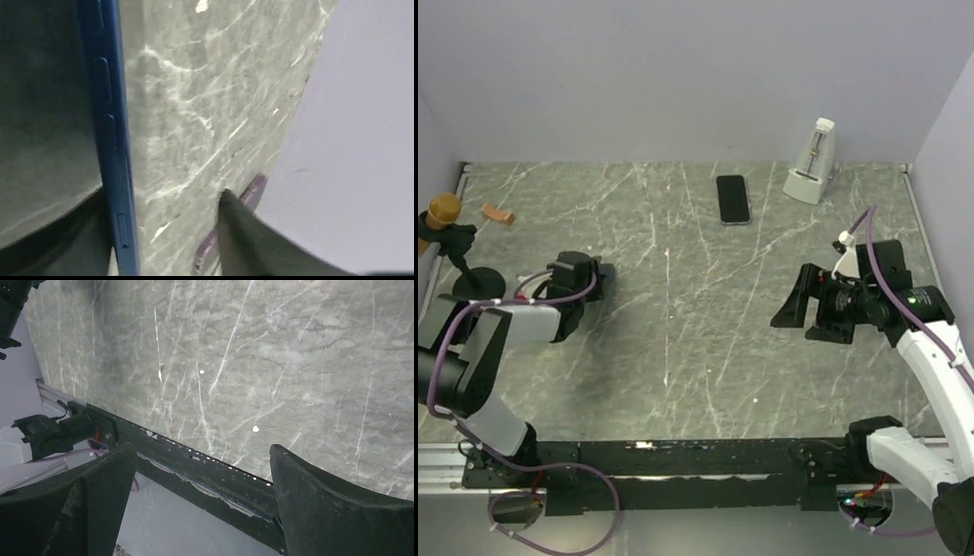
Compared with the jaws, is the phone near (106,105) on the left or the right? left
